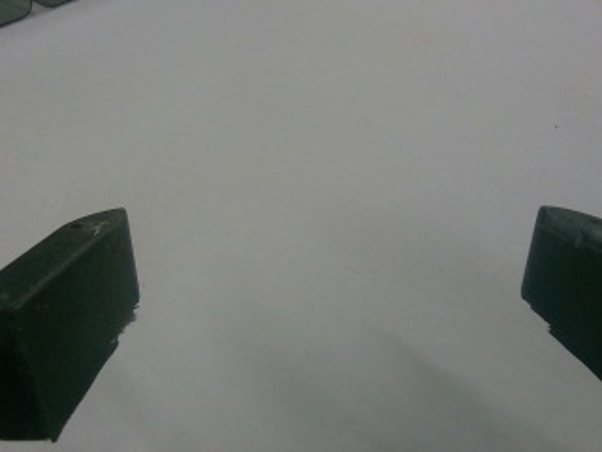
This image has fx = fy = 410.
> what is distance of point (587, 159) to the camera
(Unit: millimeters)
187 millimeters
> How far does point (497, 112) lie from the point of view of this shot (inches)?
8.4 inches
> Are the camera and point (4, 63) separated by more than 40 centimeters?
no
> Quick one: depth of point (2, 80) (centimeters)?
24.8 centimeters
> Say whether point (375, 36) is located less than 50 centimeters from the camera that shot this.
yes
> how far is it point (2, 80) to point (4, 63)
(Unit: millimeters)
25 millimeters
